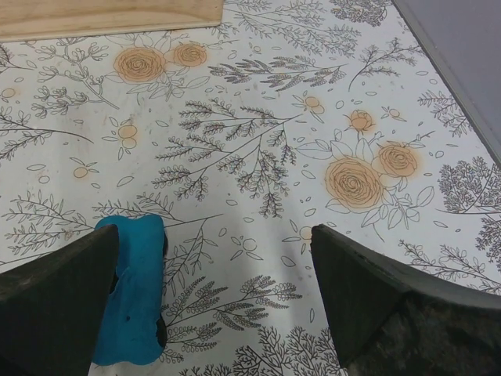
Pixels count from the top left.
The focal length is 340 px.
Quick one: fingertip distance to the blue eraser? Round it.
approximately 7 centimetres
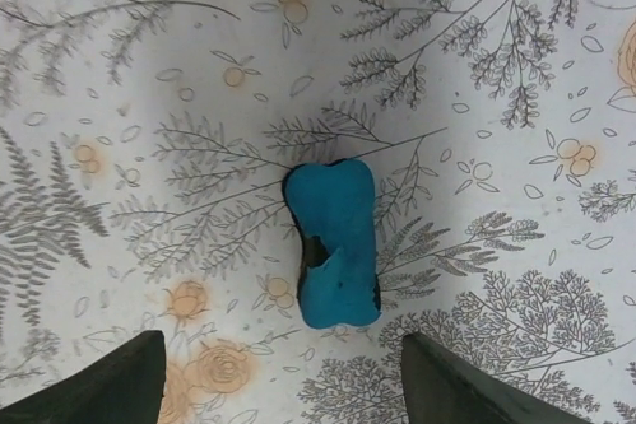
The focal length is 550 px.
Quick one: fingertip distance to the blue eraser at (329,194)? Round it.
approximately 9 centimetres
